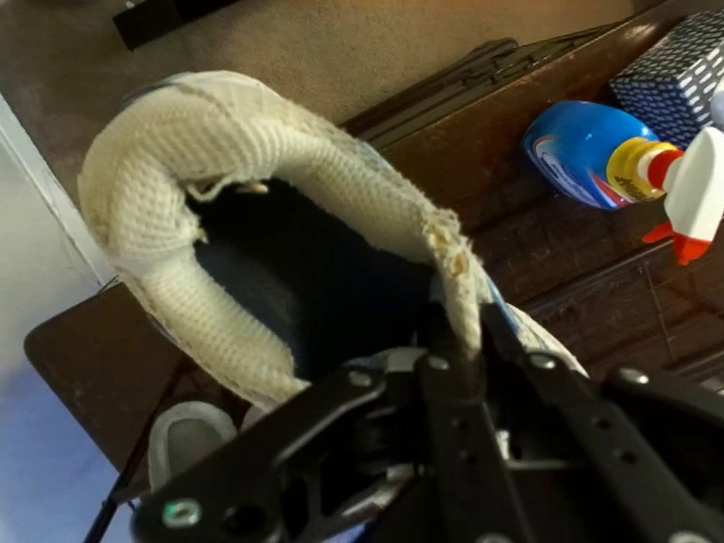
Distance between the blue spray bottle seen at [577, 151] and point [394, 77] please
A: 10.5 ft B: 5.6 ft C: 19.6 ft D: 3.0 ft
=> D
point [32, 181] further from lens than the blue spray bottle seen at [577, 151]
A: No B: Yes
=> B
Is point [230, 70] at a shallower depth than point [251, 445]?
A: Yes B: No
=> B
